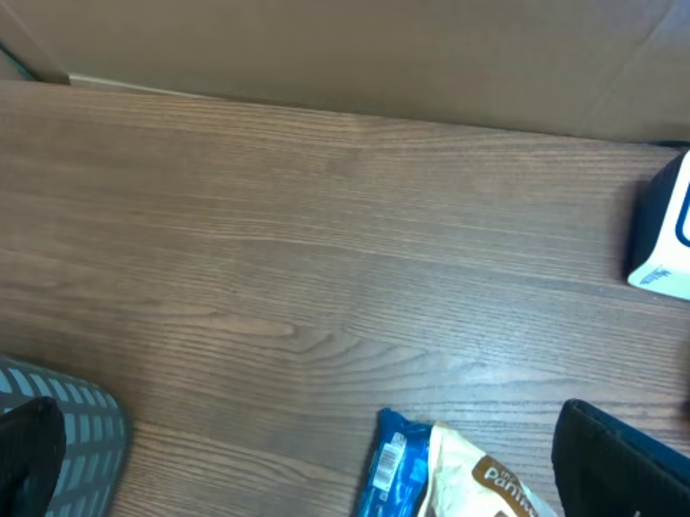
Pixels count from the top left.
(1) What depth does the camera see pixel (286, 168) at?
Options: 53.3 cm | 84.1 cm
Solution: 53.3 cm
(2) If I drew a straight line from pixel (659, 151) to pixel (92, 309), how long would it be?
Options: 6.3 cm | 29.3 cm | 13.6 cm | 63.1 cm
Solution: 63.1 cm
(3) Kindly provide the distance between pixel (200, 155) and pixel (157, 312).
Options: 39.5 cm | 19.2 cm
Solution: 19.2 cm
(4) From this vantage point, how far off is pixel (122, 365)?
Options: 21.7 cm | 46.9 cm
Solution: 46.9 cm
